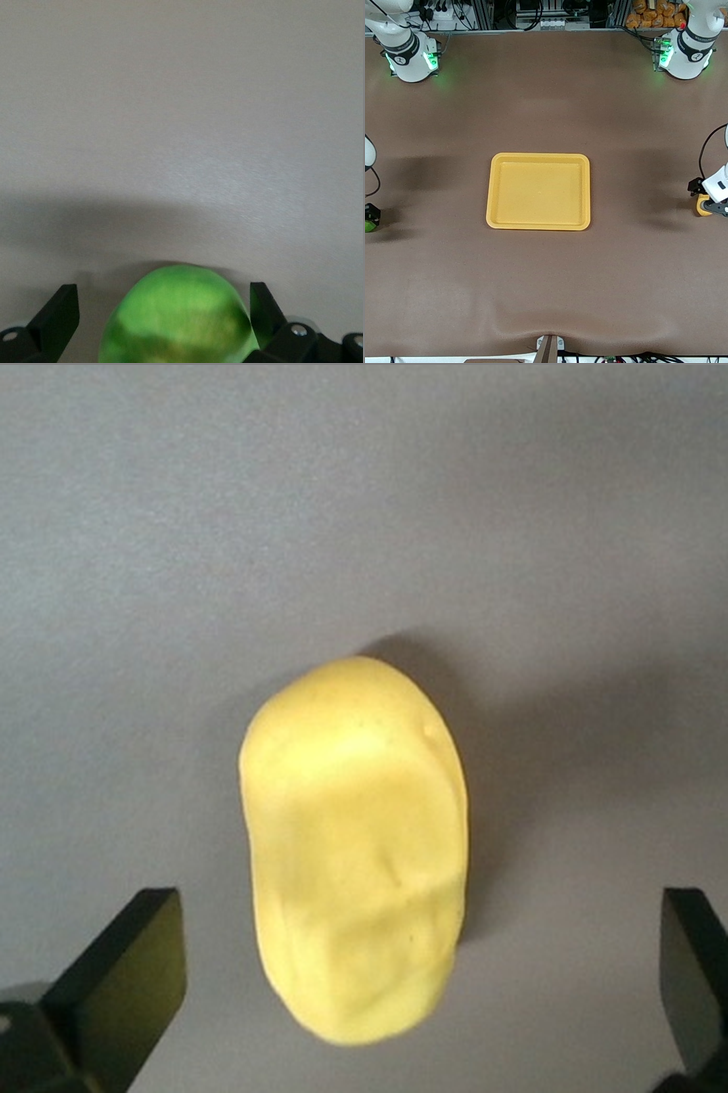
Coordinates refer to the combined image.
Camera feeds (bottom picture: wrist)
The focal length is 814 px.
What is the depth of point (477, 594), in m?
0.208
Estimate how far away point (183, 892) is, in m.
0.226
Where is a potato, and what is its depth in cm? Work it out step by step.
Position in the image: (356, 846)
Edge pixels: (340, 660), (379, 1039)
Apparent span = sqrt((379 - 340)^2 + (1039 - 660)^2) = 381 px
Real span ≈ 8.7 cm
Distance from the camera = focal length * real span / apparent span = 814 * 8.7 / 381 = 18.6 cm
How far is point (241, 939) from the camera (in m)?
0.228
